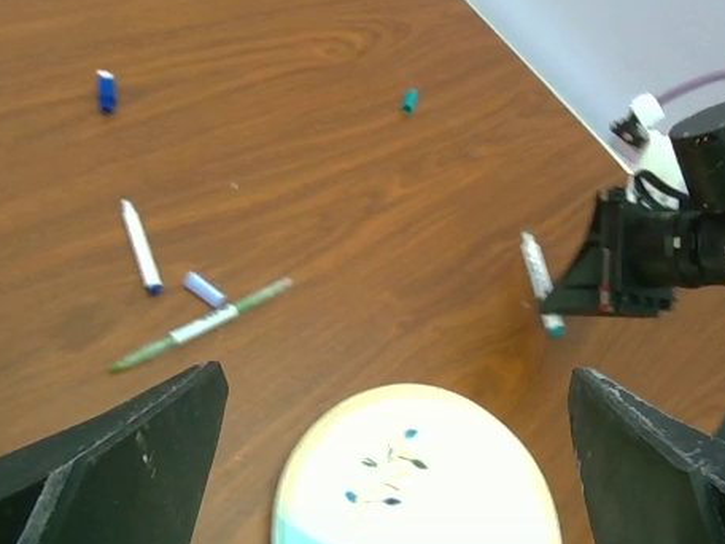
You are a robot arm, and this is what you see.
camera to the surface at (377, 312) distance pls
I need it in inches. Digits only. 20.3
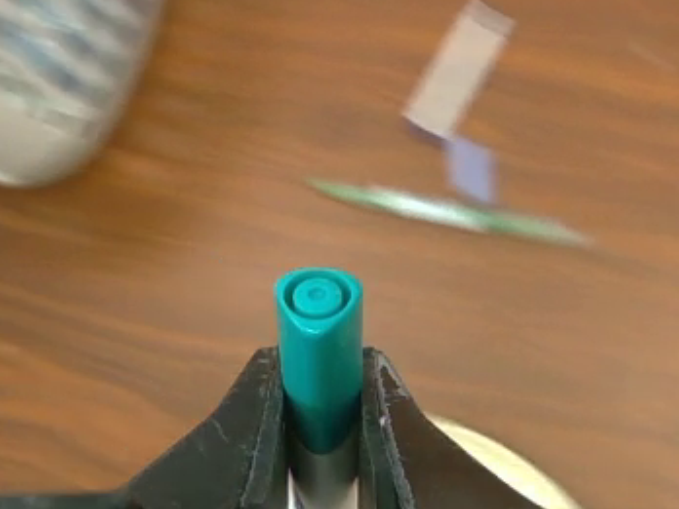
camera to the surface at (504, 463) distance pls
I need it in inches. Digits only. 13.9
